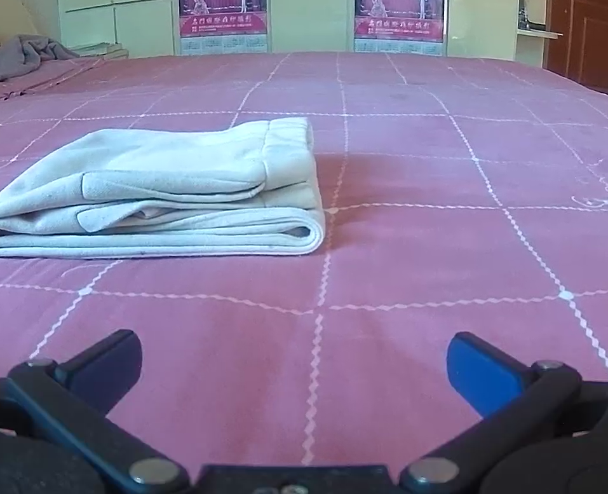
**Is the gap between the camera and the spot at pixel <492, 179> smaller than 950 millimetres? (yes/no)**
yes

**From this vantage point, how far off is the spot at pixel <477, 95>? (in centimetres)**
about 73.8 centimetres

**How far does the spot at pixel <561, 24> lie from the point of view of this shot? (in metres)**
about 2.123 metres

